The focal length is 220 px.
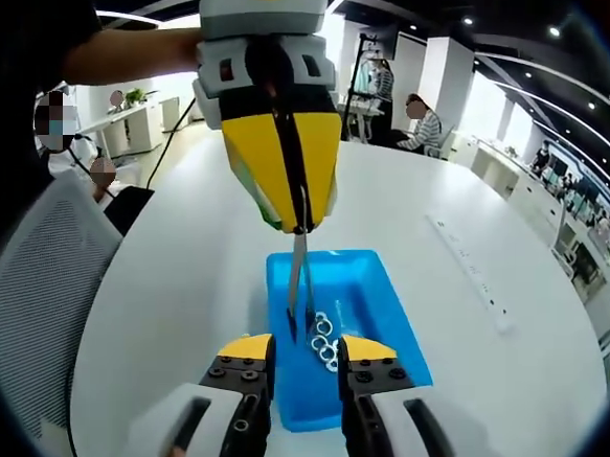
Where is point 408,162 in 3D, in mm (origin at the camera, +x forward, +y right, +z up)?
(692, 361, 235)

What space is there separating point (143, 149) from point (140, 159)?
350 millimetres

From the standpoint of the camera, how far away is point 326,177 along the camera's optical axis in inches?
3.19

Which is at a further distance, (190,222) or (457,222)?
(457,222)

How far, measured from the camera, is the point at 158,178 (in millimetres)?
1924

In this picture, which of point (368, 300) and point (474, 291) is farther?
point (474, 291)

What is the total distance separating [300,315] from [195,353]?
120 millimetres

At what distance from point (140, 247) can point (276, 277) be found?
226 millimetres

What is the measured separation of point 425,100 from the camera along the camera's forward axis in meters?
3.16

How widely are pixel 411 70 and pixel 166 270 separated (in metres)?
4.62

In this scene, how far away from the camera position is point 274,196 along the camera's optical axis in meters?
0.07

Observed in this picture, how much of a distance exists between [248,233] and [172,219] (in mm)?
145

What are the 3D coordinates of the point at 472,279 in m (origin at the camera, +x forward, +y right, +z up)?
(0.287, 0.282, -0.083)

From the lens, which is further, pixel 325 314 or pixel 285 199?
pixel 325 314

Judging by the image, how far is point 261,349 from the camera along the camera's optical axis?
85 mm

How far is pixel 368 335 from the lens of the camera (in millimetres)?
210

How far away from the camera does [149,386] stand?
132 mm

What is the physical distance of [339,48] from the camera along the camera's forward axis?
2.84 m

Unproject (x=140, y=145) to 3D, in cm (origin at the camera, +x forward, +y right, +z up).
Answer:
(250.3, -248.8, 128.2)

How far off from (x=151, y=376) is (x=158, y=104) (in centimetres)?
378.2

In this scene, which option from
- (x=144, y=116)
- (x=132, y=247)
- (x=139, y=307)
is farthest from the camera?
(x=144, y=116)

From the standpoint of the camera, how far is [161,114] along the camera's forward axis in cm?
293.7

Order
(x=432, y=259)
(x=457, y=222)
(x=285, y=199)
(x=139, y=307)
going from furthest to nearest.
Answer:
1. (x=457, y=222)
2. (x=432, y=259)
3. (x=139, y=307)
4. (x=285, y=199)
